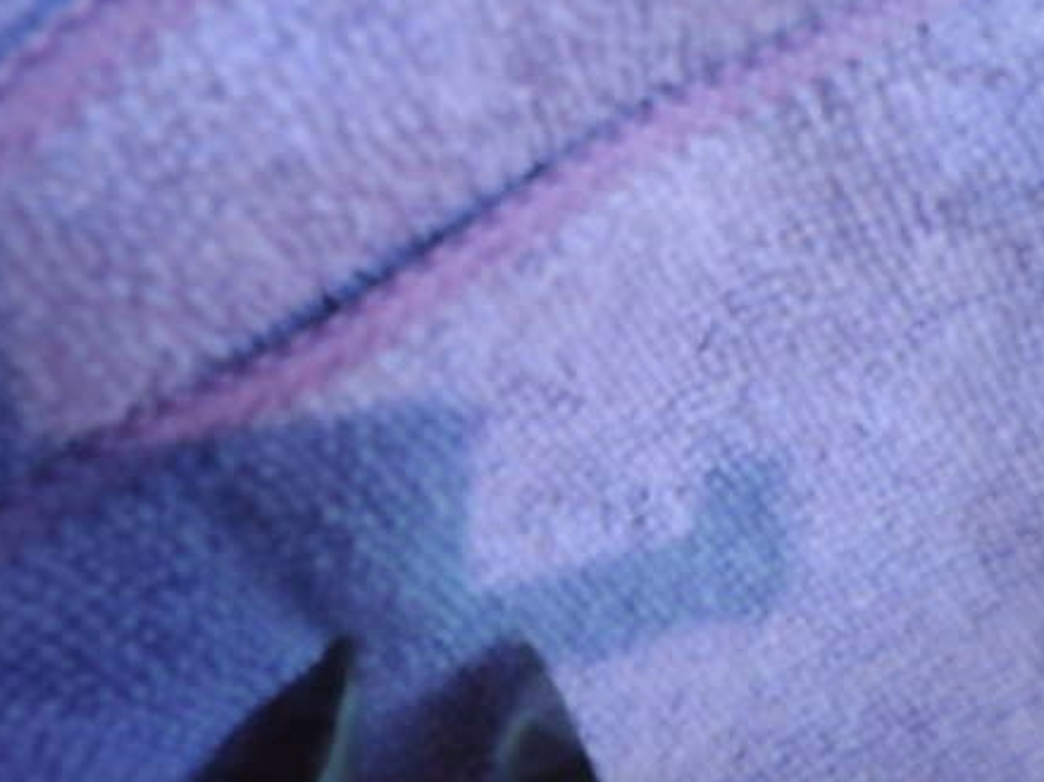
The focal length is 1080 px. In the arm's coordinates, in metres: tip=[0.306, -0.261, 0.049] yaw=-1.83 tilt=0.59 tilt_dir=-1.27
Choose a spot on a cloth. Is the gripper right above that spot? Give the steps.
Cloth: at (711, 275)
Spot straight below the gripper: (403, 645)
Offset right in the picture ~ 0.032 m
Offset up in the picture ~ 0.032 m
Picture right, in the arm's axes = (cos(yaw), sin(yaw)) = (cos(-1.83), sin(-1.83)) = (-0.256, -0.967)
Picture up, in the arm's axes = (-sin(yaw), cos(yaw)) = (0.967, -0.256)
Move = offset right * picture right + offset up * picture up = 0.032 * (-0.256, -0.967) + 0.032 * (0.967, -0.256) = (0.023, -0.039) m
Target = tip + move = (0.306, -0.261) + (0.023, -0.039) = (0.329, -0.300) m
Length of the move = sqrt(0.023**2 + (-0.039)**2) = 0.045 m
Lined up (within 0.02 m)? 0.045 >= 0.02, so no
